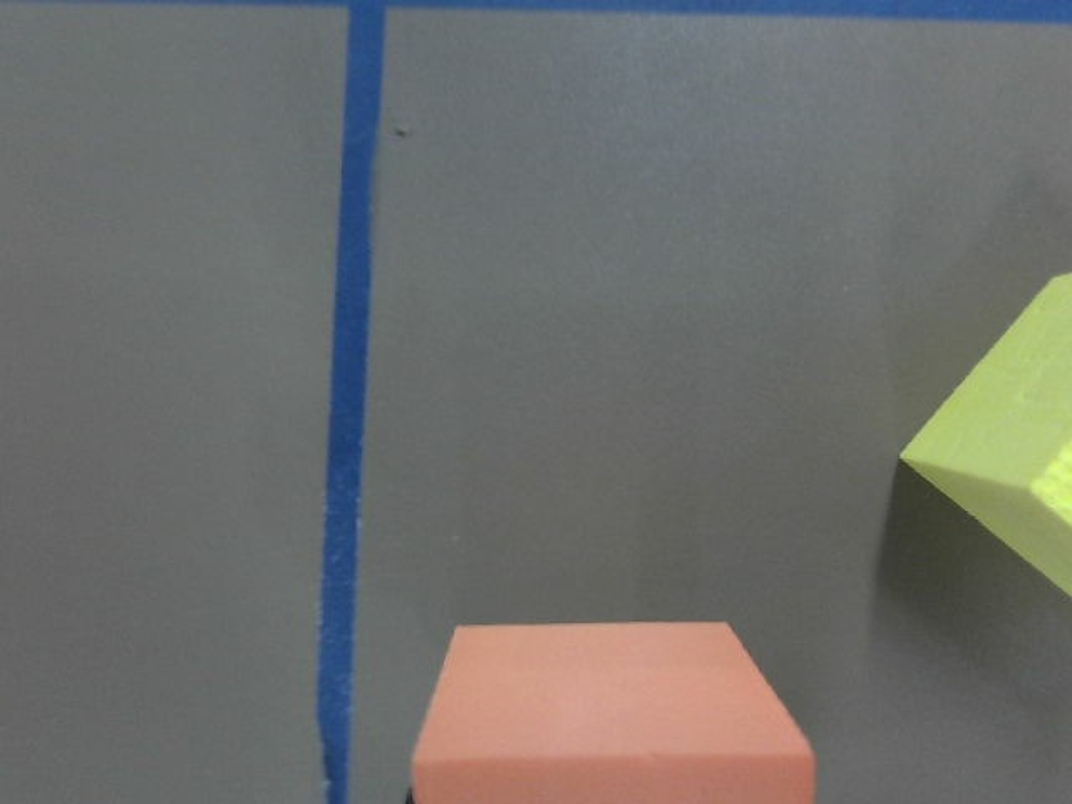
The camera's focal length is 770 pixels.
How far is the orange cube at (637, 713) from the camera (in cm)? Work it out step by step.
True span ~ 5.5 cm
Edge pixels: (427, 713), (788, 713)
Span in the image = 788 - 427 = 361 px
Depth = focal length * true span / span in the image = 770 * 5.5 / 361 = 11.7 cm
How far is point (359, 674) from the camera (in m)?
0.216
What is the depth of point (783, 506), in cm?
20.6
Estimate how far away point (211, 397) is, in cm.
21.6
